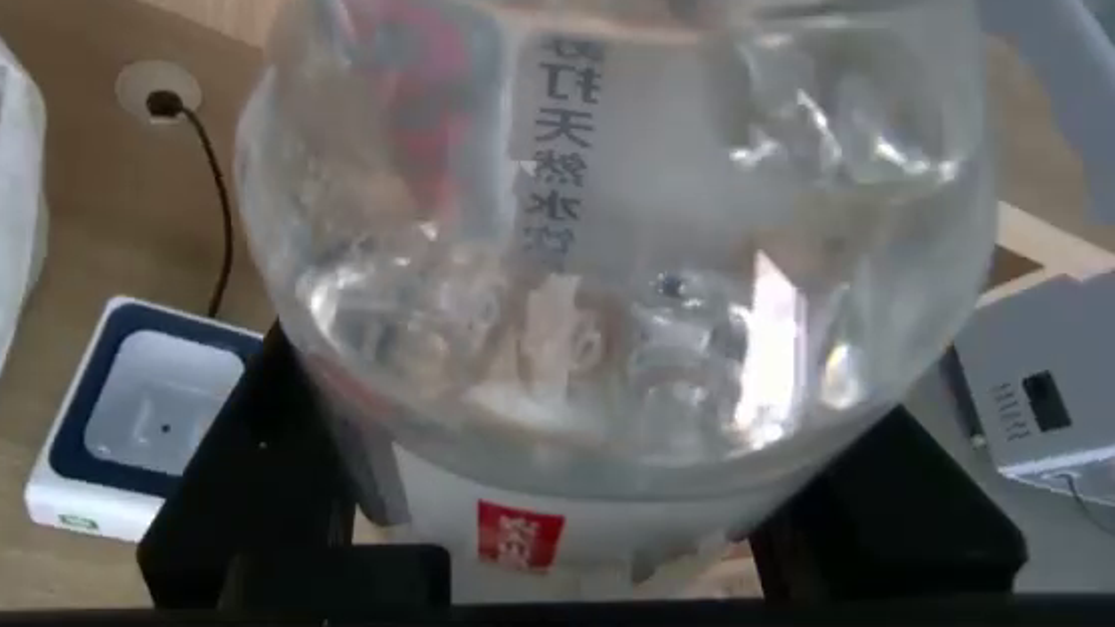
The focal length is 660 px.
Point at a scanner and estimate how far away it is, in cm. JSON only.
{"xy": [141, 416], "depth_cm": 34.5}
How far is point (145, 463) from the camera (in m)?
0.335
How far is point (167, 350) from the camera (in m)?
0.363
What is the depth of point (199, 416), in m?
0.355
